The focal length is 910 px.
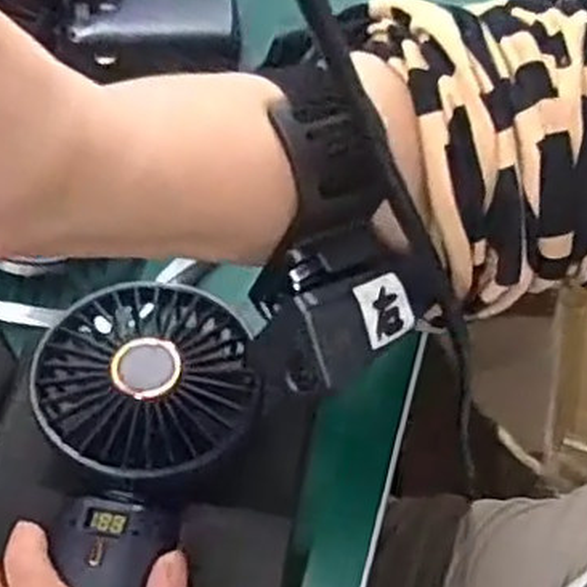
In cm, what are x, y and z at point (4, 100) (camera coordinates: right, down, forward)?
(-5.9, -3.9, 20.2)

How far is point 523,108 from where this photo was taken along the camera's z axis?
0.300 meters

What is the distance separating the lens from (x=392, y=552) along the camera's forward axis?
23.98 inches

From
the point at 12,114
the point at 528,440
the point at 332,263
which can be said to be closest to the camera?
the point at 12,114

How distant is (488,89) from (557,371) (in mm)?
410

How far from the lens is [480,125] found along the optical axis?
29.6cm

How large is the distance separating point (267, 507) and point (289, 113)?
15.2 centimetres

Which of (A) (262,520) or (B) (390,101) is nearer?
(B) (390,101)

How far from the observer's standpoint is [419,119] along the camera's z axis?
0.297 m

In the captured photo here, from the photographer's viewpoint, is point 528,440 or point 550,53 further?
point 528,440

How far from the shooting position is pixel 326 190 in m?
0.276

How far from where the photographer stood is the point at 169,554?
1.044ft

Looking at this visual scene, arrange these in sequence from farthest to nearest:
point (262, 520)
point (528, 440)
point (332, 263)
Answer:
point (528, 440)
point (262, 520)
point (332, 263)

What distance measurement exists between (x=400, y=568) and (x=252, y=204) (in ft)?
1.334

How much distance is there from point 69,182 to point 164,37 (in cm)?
32.0

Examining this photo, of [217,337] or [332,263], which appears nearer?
[332,263]

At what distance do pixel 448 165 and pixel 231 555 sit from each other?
16.1 centimetres

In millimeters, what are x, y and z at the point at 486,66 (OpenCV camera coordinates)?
(62, -71, 304)

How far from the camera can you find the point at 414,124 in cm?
29.8

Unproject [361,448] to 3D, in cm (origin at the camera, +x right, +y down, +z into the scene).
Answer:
(2.9, 6.6, 38.2)

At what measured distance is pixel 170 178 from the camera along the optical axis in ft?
0.808

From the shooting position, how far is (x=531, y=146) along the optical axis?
0.986ft
